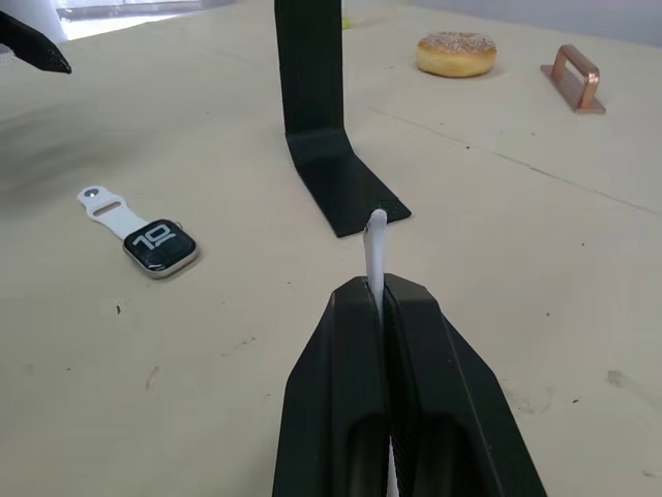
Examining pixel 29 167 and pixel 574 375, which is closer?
pixel 574 375

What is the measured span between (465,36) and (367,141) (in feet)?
0.762

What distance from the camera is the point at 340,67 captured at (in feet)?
1.032

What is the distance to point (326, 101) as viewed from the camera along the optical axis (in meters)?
0.328

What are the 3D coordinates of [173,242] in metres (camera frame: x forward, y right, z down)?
(0.248, -0.095, -0.002)

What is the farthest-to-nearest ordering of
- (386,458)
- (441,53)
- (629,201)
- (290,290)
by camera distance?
(441,53), (629,201), (290,290), (386,458)

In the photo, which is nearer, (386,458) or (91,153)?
(386,458)

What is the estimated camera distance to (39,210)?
0.295 meters

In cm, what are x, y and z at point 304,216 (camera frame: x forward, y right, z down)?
(28.3, -1.7, -2.0)

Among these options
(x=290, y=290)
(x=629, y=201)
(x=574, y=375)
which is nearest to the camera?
(x=574, y=375)

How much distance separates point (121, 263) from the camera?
0.827 feet

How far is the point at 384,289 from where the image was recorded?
0.085 metres

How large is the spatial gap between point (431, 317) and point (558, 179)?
29.0 cm

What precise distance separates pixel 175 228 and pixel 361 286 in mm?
203

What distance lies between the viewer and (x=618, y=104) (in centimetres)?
40.4

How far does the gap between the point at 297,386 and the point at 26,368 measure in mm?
198

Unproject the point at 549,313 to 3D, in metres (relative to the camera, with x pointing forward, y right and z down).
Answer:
(0.211, 0.115, 0.035)

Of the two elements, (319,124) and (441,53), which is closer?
(319,124)

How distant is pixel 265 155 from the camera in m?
0.351

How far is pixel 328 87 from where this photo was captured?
1.050ft

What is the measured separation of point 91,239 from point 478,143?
311 millimetres

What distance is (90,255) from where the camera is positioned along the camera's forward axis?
25.7 cm

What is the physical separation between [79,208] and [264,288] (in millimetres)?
167
